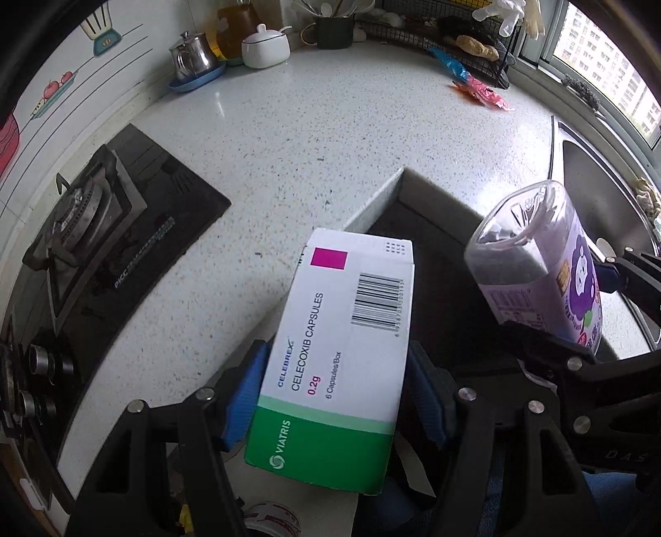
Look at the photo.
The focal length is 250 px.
Depth to the surface at (x=418, y=395), please. Use centimeters.
8.7 centimetres.
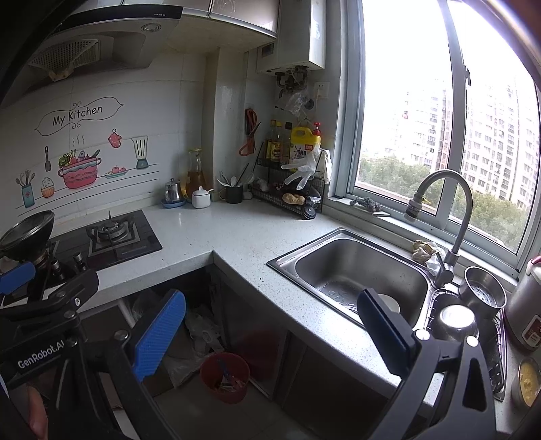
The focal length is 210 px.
Depth to the surface at (x=422, y=192), please. Use centimeters.
43.9 centimetres.
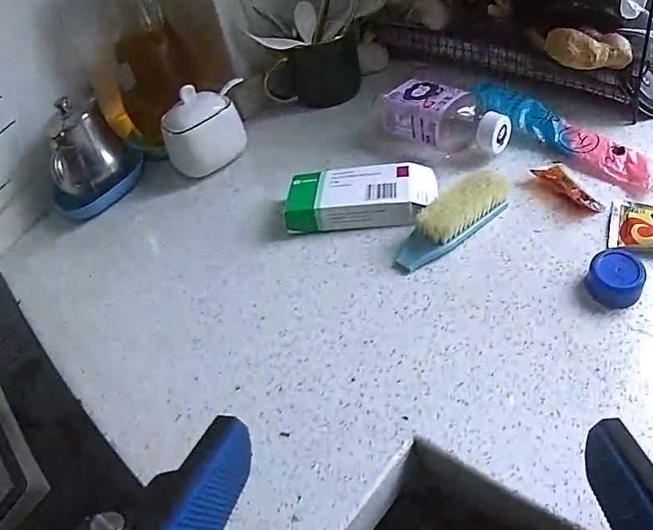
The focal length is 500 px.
Depth to the surface at (x=536, y=498), please. Use centimeters.
23.9 centimetres.
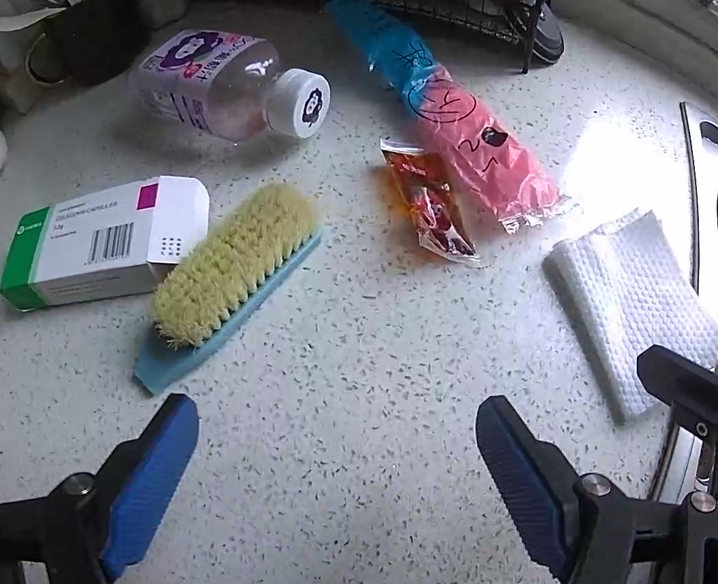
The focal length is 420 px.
Depth to the surface at (x=301, y=50), please. Use centimeters.
28.6 centimetres.
